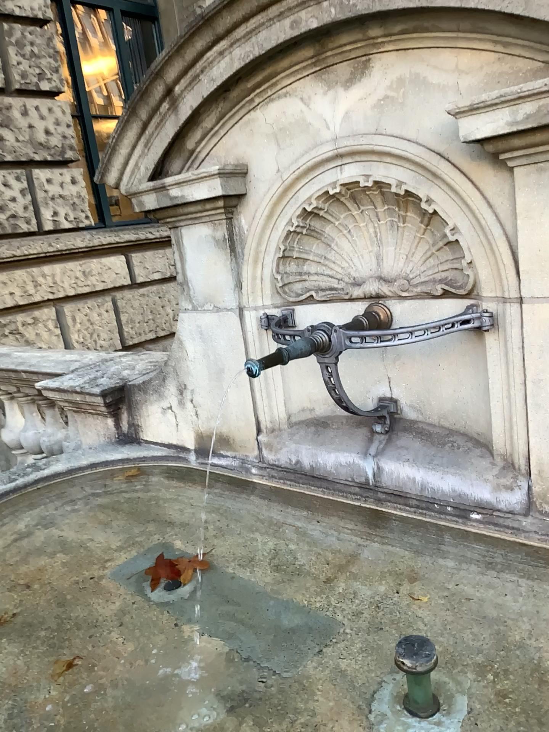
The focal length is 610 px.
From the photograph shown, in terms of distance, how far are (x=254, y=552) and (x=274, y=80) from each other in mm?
1557

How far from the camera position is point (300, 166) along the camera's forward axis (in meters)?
1.75

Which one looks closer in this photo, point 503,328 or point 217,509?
point 503,328

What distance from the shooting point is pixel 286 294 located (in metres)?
1.96

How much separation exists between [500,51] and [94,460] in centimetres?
202

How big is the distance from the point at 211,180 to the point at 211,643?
1303mm

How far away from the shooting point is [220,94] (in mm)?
1808

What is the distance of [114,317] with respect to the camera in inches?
194

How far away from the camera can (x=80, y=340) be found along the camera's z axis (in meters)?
4.78

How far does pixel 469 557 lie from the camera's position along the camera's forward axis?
1.64 m

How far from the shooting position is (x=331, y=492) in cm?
195

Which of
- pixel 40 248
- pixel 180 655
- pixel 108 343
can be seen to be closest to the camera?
pixel 180 655

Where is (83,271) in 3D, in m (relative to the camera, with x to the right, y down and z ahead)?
(-1.50, -0.68, 4.78)

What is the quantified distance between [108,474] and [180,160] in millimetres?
1277

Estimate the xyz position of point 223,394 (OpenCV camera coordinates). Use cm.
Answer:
(-18, 13, 217)

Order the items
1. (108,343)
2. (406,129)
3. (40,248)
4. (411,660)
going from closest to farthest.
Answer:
1. (411,660)
2. (406,129)
3. (40,248)
4. (108,343)

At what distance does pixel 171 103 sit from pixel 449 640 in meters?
1.64

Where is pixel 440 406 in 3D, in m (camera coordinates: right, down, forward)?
(0.48, 0.14, 1.76)

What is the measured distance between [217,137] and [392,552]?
4.50ft

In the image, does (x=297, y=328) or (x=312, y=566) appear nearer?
(x=297, y=328)

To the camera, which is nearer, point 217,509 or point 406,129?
point 406,129

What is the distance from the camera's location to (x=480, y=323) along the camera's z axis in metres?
1.51

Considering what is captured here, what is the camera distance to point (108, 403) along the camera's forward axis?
267 centimetres
